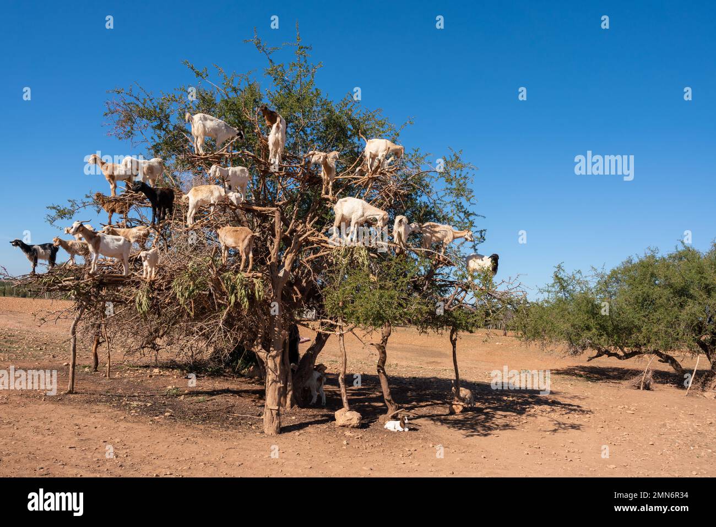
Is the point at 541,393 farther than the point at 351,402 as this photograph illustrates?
Yes

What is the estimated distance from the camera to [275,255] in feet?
33.7

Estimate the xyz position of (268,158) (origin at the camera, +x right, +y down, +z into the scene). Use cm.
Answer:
(-197, -232, 1059)

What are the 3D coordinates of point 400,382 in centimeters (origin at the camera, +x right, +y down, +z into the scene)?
(170, 481, 1942)

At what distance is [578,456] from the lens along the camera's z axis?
10594 mm

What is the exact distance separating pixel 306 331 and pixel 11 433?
25.4m

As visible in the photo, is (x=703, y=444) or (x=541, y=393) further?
(x=541, y=393)

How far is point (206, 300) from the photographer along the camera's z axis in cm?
1029

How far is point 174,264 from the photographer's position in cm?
991

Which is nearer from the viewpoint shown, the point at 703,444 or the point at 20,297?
the point at 703,444

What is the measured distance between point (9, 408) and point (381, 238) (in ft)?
30.3

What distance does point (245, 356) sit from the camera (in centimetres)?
1806

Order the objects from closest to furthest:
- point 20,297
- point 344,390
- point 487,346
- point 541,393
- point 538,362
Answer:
1. point 344,390
2. point 541,393
3. point 538,362
4. point 487,346
5. point 20,297

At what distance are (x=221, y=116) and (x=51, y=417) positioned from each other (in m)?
8.52

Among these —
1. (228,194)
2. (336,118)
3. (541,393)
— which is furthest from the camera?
(541,393)

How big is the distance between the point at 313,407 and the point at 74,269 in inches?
278

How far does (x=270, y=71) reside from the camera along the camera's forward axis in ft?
43.6

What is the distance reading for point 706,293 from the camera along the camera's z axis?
1895cm

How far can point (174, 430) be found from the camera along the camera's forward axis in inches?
408

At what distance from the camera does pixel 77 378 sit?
14727mm

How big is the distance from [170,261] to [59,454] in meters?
4.03

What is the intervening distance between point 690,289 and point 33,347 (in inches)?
1062

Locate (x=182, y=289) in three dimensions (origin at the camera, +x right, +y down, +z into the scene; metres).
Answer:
(-3.34, 0.49, 9.12)
